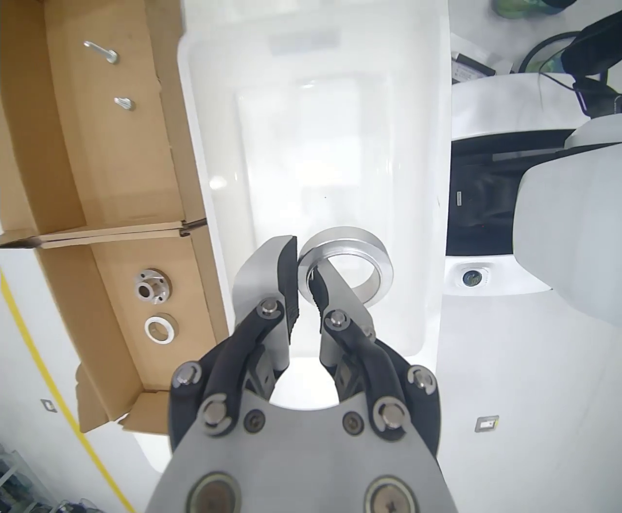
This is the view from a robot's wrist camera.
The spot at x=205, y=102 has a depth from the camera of 10.5 in.
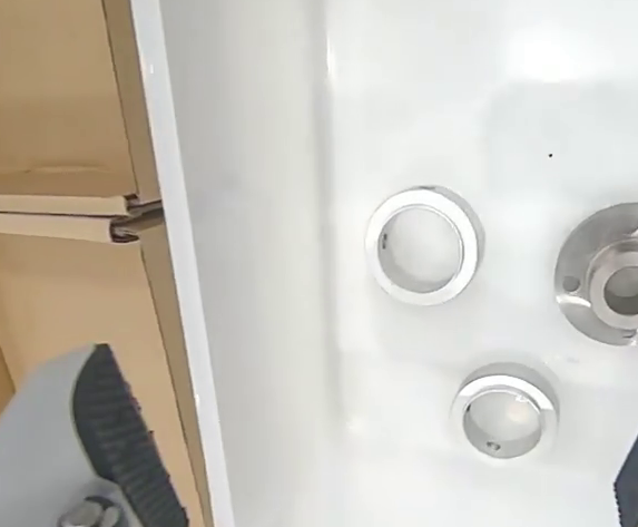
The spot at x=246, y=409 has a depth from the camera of 8.2 in.
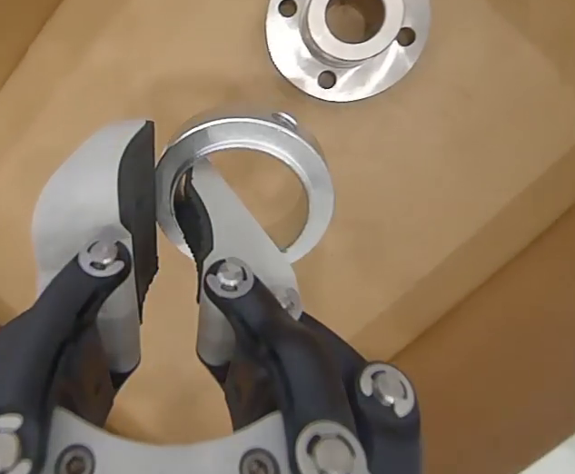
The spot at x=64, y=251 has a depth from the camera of 3.3 in.
